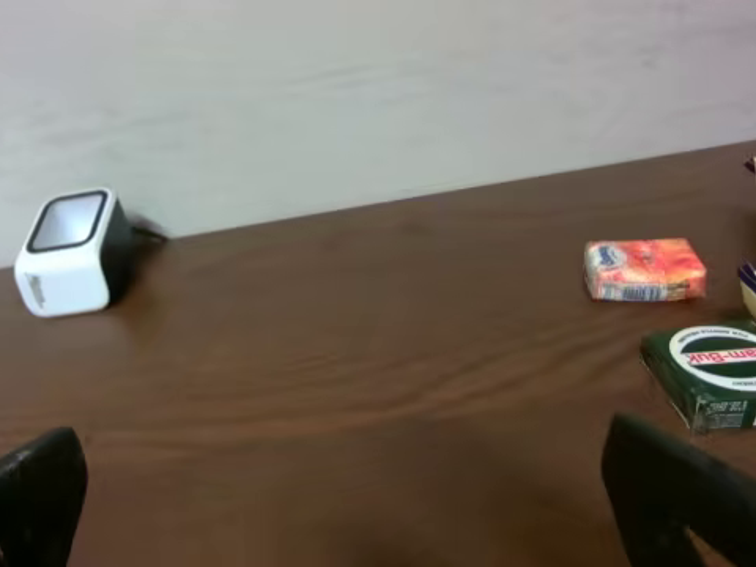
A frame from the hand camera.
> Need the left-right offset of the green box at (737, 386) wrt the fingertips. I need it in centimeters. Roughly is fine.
right by 22 cm
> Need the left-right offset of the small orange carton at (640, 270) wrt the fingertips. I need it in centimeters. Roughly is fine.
right by 23 cm
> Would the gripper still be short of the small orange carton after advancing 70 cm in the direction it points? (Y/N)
N
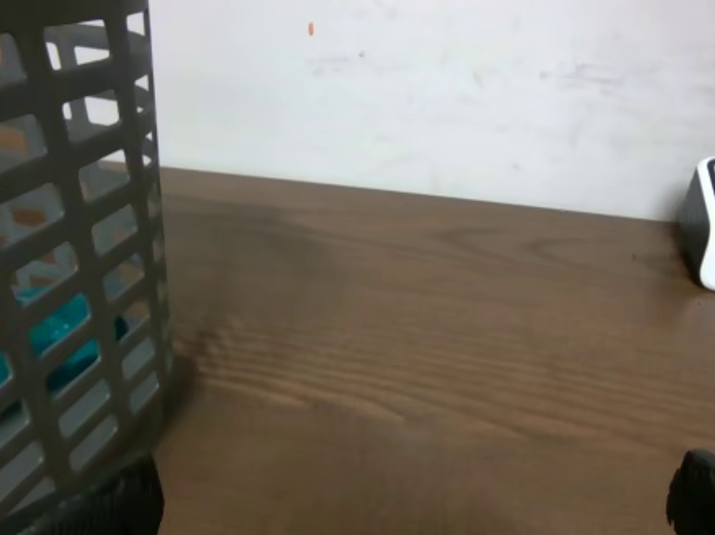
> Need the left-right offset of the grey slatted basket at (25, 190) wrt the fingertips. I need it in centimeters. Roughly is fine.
left by 12 cm
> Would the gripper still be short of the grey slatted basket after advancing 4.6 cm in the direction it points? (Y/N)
Y
